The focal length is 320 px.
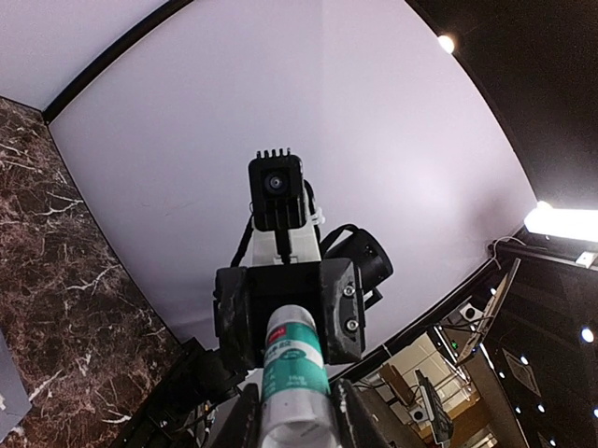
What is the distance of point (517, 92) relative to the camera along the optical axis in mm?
1913

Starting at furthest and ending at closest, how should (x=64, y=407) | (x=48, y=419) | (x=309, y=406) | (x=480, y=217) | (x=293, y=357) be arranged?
(x=480, y=217)
(x=64, y=407)
(x=48, y=419)
(x=293, y=357)
(x=309, y=406)

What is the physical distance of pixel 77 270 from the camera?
1.585 feet

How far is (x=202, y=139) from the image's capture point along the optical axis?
0.697 meters

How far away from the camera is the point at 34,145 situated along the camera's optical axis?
0.535m

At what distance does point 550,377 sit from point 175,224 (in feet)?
16.369

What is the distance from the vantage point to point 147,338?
555mm

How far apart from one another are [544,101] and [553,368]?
349.2cm

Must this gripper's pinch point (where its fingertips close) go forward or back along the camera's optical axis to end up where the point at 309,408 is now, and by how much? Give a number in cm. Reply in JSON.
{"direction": "back", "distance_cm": 1.8}

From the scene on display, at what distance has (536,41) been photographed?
5.090ft

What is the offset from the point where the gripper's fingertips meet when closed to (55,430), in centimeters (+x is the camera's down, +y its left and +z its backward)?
(18.8, 28.0, -15.9)

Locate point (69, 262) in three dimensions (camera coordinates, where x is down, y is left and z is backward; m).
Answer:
(0.067, 0.395, -0.477)

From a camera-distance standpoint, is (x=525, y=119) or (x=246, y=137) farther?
(x=525, y=119)

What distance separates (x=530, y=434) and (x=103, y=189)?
256.35 inches

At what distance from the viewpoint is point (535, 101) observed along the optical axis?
1.819 meters

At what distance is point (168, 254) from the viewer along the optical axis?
707 millimetres

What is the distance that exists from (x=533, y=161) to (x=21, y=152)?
3046 mm

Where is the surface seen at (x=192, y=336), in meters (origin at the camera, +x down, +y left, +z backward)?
(0.266, 0.237, -0.713)

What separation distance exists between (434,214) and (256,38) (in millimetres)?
595

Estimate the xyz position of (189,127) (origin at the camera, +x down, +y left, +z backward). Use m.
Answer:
(-0.227, 0.236, -0.697)

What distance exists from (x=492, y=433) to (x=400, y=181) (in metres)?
5.630

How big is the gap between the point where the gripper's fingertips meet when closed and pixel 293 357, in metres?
0.014

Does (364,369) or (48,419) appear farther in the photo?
(364,369)

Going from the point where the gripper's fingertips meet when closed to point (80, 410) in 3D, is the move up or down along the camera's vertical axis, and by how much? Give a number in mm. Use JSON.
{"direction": "down", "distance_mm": 188}

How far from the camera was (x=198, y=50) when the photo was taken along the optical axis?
68.9 centimetres

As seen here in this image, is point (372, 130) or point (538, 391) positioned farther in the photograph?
point (538, 391)

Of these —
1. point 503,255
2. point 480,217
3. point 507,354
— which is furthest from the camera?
point 507,354
